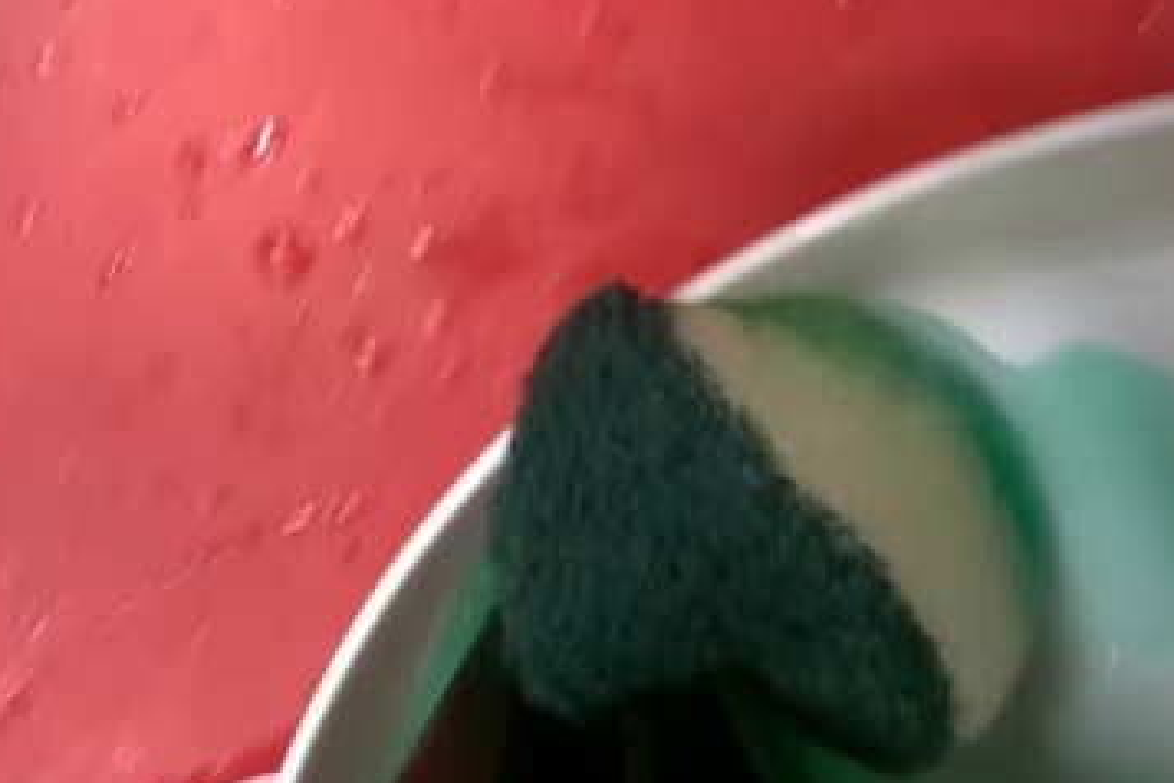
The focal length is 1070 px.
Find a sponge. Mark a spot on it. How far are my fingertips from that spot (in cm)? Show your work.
Where the fingertips would meet: pixel (579, 668), depth ≈ 9.5 cm
Sponge: pixel (758, 528), depth ≈ 8.4 cm
Forward = object depth - fingertip depth = 8.4 - 9.5 = -1.1 cm
Right of the fingertips ≈ 1.4 cm
Down from the fingertips ≈ -1.5 cm
Straight-line distance = sqrt(forward^2 + right^2 + down^2) = sqrt((-1.1)^2 + 1.4^2 + (-1.5)^2) = 2.3 cm
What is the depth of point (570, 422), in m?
0.09
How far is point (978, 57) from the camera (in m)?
0.10
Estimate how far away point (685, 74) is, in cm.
10.2
